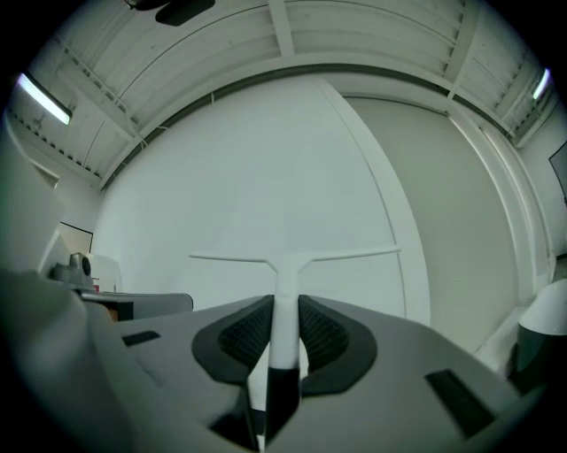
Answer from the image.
what is distance of point 180,167 to the camera
I need it in cm. Roughly is fine. Number only. Answer: 63
Tell me which of point 246,247 and point 185,193 sits nearer to the lens. Answer: point 246,247
Depth-wise, point 222,271 or point 207,226: which comes first? Answer: point 222,271
How do point 237,281 and point 280,163 compare, which is closer to the camera? Answer: point 237,281
Measure point 280,163 to point 246,247, straight line. I need it in cm. Roughly is fine. Number only. Answer: 33
Find the distance between point 185,193 and point 180,167. I need it in cm. Roughly is fine. Number only. Answer: 26
